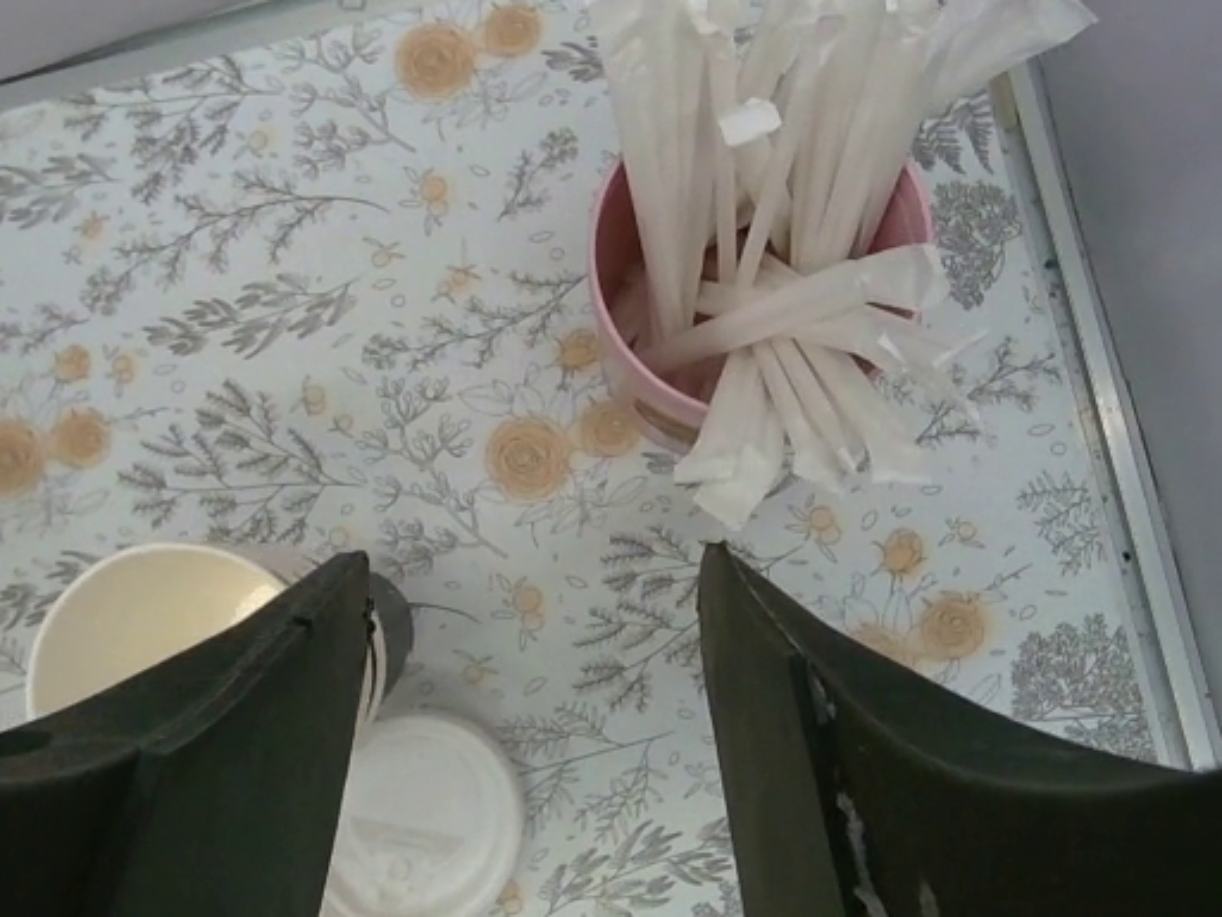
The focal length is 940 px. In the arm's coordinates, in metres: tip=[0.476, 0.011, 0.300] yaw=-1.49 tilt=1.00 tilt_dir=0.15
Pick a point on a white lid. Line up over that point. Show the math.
White lid: pixel (432, 813)
Where the gripper would land: (604, 574)
Error right in the image: about -0.073 m
Error up in the image: about -0.102 m
Image right, in the arm's axes = (cos(yaw), sin(yaw)) = (cos(-1.49), sin(-1.49)) = (0.081, -0.997)
Image up, in the arm's axes = (-sin(yaw), cos(yaw)) = (0.997, 0.081)
Move = error right * image right + error up * image up = -0.073 * (0.081, -0.997) + (-0.102) * (0.997, 0.081) = (-0.108, 0.065) m
Target = tip + move = (0.476, 0.011) + (-0.108, 0.065) = (0.368, 0.076) m
Length of the move = sqrt((-0.108)^2 + 0.065^2) = 0.126 m
Lined up already (within 0.02 m)? 0.126 >= 0.02, so no
